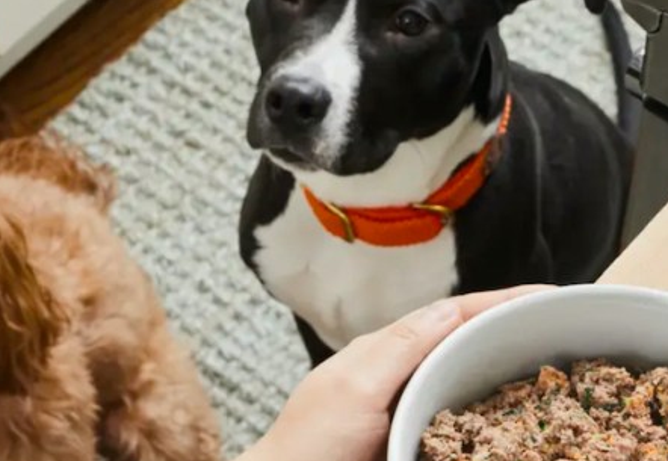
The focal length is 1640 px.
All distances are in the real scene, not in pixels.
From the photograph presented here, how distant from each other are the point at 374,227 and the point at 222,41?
802mm

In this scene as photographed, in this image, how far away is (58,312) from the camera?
147 cm

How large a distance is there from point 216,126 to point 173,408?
46cm

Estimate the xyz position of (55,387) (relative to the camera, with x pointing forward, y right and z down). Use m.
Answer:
(1.55, -0.26, 0.15)

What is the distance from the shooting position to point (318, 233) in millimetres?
1390

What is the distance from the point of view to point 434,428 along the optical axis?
0.73 metres

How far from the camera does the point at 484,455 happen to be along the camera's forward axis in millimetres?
717

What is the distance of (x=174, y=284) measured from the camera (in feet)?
6.18

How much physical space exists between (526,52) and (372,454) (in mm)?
1311

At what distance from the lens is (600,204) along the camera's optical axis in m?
1.50

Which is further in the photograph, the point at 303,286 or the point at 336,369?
the point at 303,286

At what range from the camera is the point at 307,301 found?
1.44 metres

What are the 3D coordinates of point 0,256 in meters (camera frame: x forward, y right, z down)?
(1.39, -0.28, 0.02)

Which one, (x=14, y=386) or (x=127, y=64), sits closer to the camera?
(x=14, y=386)

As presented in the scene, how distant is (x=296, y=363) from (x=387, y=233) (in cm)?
52

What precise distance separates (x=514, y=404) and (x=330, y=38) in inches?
22.0

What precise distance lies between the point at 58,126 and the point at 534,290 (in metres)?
1.33

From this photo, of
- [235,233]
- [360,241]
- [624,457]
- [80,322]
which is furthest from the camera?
[235,233]

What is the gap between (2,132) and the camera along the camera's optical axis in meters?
1.86

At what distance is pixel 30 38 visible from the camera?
203 cm

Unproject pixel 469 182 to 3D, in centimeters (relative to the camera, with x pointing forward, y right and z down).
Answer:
(133, 11, -4)

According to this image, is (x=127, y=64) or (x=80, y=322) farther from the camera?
(x=127, y=64)

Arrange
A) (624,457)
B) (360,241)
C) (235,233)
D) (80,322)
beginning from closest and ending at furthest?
(624,457) < (360,241) < (80,322) < (235,233)
